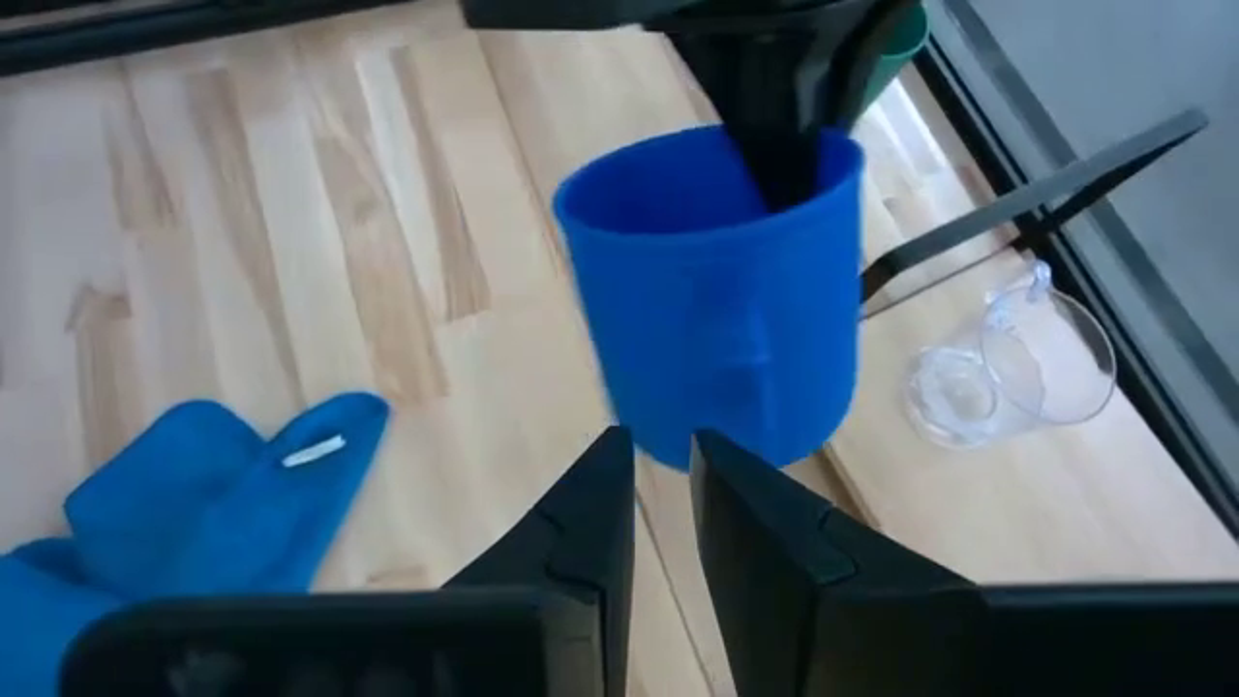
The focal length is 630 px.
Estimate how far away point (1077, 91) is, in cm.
174.9
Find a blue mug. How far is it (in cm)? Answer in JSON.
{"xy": [717, 281], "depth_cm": 14.4}
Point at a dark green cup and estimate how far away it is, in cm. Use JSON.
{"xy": [914, 31], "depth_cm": 43.5}
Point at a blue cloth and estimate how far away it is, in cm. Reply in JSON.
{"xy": [200, 521], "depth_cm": 34.4}
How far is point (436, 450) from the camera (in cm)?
39.5
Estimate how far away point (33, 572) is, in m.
0.32
